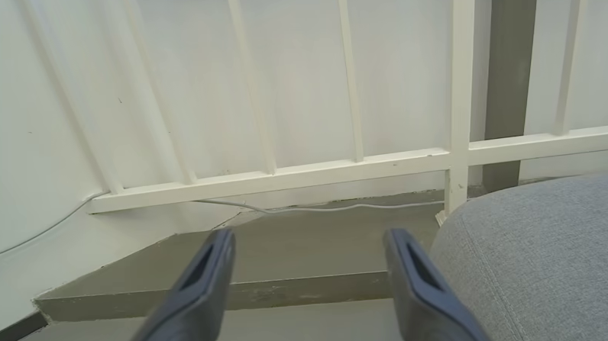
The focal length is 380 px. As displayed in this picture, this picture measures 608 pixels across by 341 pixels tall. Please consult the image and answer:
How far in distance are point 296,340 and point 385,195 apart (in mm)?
497

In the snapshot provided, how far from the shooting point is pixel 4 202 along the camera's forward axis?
779mm

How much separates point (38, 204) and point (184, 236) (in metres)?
0.36

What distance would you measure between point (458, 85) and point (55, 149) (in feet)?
2.86

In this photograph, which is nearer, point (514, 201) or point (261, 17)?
point (514, 201)

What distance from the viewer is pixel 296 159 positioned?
1.08 meters

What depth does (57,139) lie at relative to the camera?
82.9 centimetres

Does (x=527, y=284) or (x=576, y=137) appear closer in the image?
(x=527, y=284)

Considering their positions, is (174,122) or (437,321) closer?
(437,321)

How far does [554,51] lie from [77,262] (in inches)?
48.92

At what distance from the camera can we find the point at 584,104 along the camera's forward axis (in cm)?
80.3

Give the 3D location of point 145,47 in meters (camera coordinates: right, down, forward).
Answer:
(-0.313, -0.242, 0.751)

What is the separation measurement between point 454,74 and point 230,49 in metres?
0.54

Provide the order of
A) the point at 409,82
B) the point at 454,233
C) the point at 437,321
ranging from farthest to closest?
the point at 409,82
the point at 454,233
the point at 437,321

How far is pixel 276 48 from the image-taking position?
0.97m

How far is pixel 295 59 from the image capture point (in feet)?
3.22

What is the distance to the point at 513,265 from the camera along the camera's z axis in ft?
1.12

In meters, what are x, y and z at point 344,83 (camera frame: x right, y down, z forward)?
(0.105, -0.222, 0.991)

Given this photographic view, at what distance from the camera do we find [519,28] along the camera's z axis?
2.835 feet

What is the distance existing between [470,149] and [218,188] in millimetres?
550

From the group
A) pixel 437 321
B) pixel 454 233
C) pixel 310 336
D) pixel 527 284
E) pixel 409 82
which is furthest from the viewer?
pixel 409 82

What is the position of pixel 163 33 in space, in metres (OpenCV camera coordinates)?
(-0.347, -0.336, 0.945)

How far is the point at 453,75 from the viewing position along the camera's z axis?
0.73 meters
